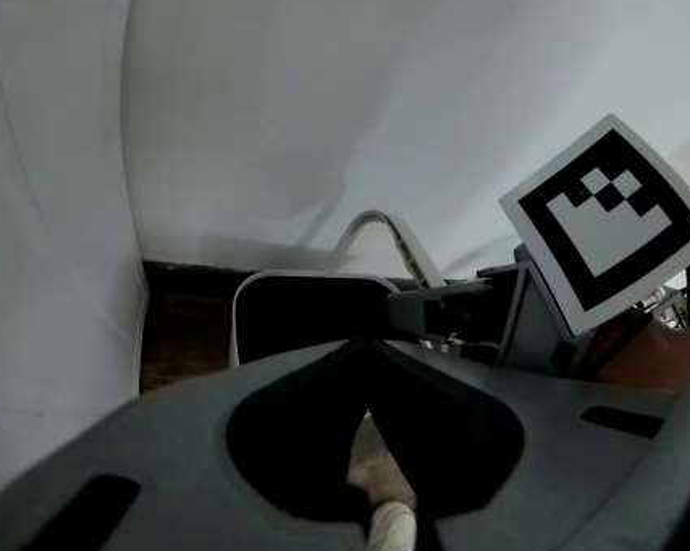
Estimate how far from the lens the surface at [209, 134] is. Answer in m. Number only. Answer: 0.167
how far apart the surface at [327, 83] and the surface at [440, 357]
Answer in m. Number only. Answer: 0.192
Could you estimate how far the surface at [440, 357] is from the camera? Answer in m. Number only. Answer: 0.093
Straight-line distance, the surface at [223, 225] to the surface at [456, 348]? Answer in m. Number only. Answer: 0.265
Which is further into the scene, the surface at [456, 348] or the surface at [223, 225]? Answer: surface at [223, 225]
